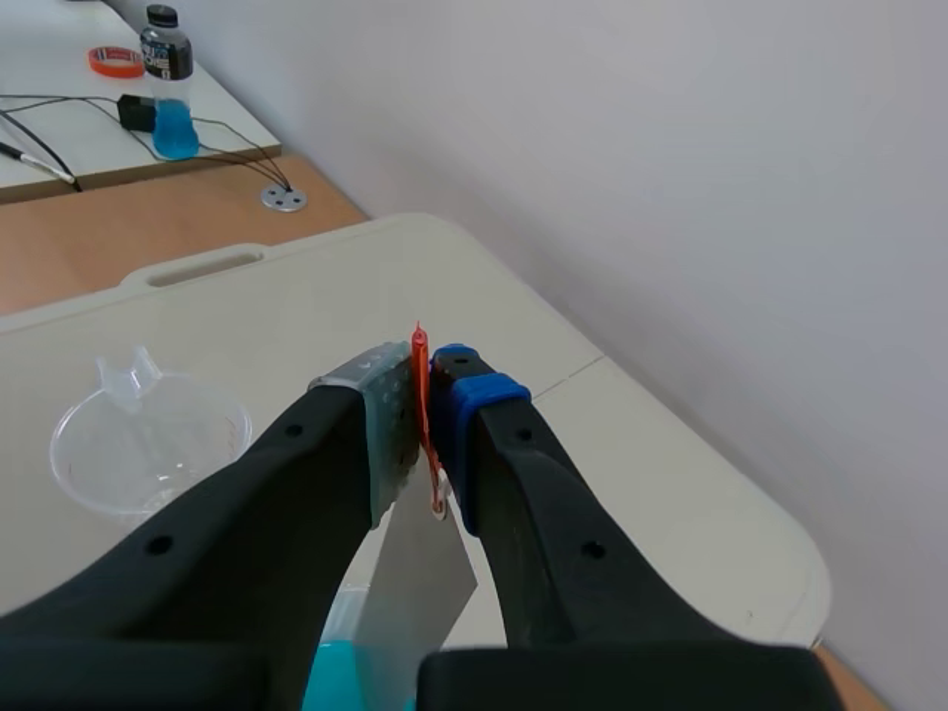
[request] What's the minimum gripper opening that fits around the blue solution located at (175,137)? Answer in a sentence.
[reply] The real width of the blue solution located at (175,137) is roughly 6.2 cm.
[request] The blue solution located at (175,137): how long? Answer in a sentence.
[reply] The real-world length of the blue solution located at (175,137) comes to approximately 9.3 cm.
